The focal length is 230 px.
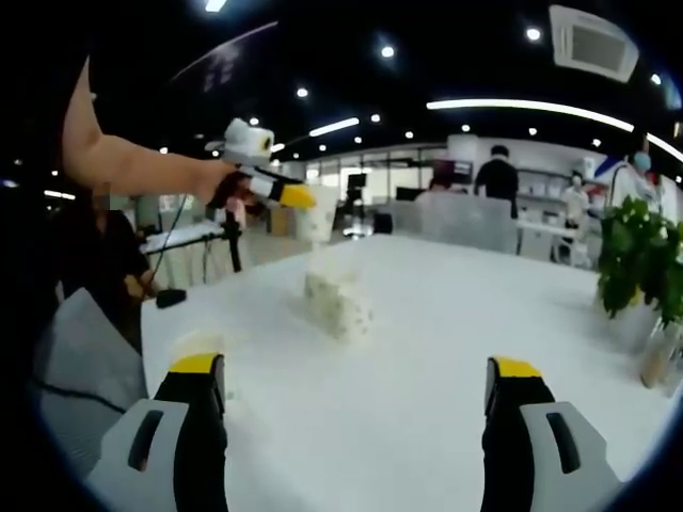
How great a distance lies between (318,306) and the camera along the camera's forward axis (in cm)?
43.5

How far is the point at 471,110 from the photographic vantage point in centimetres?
328.6

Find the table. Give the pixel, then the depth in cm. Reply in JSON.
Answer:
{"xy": [427, 352], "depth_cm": 31.8}

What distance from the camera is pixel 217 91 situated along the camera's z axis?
227.1 centimetres

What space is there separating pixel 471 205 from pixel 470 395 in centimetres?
100.0

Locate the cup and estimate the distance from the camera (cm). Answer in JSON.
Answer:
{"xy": [317, 220], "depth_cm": 32.4}

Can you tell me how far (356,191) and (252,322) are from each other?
4829mm

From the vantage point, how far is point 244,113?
325.8 centimetres

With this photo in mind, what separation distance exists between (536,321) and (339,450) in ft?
1.465

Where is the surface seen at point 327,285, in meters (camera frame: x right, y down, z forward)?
(-0.045, 0.046, 0.393)

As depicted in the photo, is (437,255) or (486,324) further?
(437,255)

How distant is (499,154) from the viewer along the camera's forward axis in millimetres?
1877

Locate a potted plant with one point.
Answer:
[640, 256]

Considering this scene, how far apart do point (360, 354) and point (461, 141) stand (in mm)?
5326

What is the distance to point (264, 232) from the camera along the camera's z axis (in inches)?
210.53

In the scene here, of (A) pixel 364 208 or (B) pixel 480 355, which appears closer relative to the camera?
(B) pixel 480 355

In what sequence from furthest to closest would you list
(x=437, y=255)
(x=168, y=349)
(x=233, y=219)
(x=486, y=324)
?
(x=437, y=255)
(x=233, y=219)
(x=486, y=324)
(x=168, y=349)

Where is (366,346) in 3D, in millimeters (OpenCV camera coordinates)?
(22, 140, 343)

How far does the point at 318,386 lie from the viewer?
0.842 ft

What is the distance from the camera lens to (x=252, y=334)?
0.363 metres
